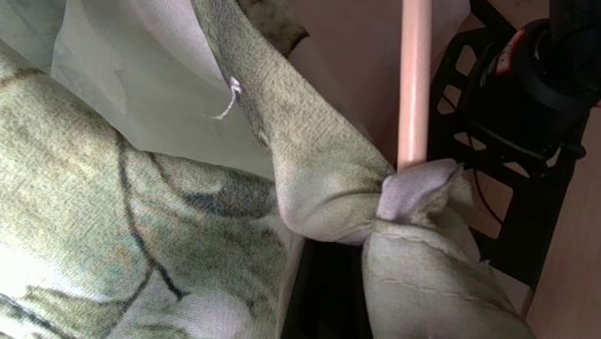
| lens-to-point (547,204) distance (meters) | 0.5 |
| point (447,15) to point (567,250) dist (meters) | 0.9 |
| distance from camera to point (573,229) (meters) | 1.3 |
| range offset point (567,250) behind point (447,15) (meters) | 0.7 |
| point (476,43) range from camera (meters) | 0.5 |
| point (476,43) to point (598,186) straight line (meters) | 1.0 |
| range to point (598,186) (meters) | 1.3 |
